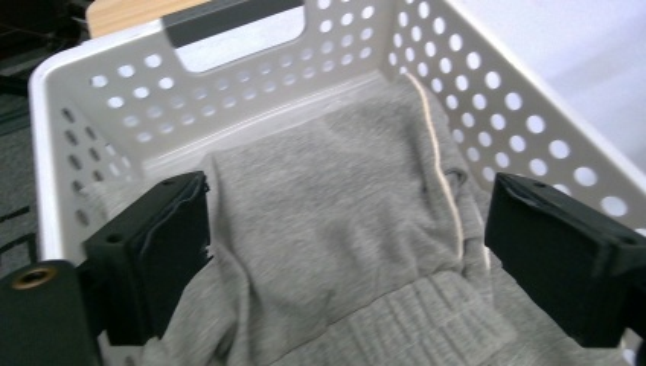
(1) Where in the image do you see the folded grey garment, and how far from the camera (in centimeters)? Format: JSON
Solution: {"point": [335, 252], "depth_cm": 16.5}
